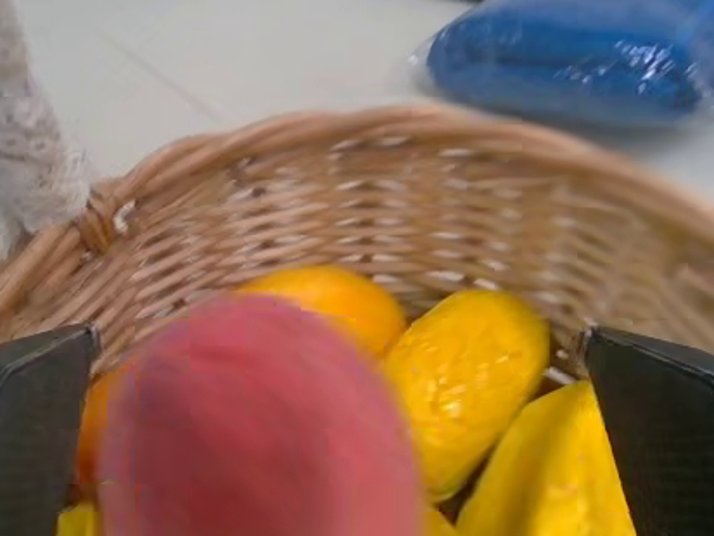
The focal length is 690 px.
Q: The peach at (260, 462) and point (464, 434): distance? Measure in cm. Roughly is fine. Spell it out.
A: Nine centimetres
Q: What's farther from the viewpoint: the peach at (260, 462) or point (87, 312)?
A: Point (87, 312)
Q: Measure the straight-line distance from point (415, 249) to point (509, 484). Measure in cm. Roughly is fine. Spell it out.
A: Nine centimetres
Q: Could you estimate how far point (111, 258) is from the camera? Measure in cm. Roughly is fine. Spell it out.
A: Eighteen centimetres
